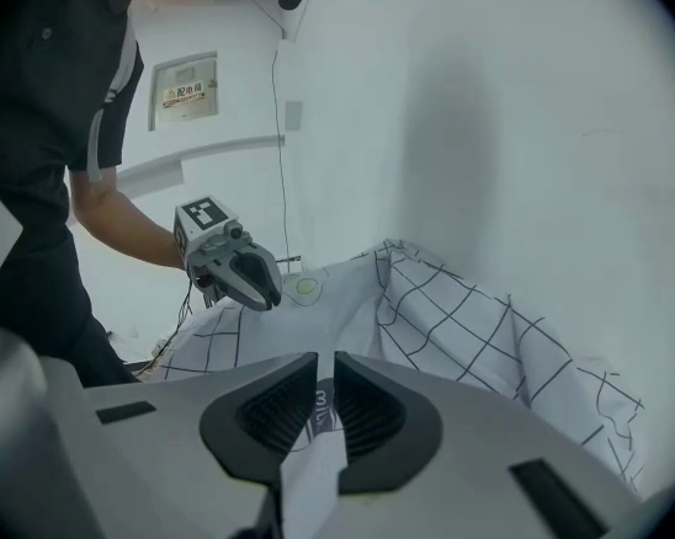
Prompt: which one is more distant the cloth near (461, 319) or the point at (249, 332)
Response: the point at (249, 332)

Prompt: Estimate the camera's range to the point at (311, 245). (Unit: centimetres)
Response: 112.2 centimetres

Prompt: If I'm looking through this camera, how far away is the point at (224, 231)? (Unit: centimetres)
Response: 25.2 centimetres

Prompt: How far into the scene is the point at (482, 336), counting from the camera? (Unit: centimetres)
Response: 22.1 centimetres

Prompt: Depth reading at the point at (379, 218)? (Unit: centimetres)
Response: 53.4 centimetres

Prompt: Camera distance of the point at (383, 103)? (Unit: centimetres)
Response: 38.1 centimetres

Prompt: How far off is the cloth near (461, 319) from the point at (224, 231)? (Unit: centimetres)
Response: 38.2 centimetres

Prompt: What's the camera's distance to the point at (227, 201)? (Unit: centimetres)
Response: 100.9 centimetres

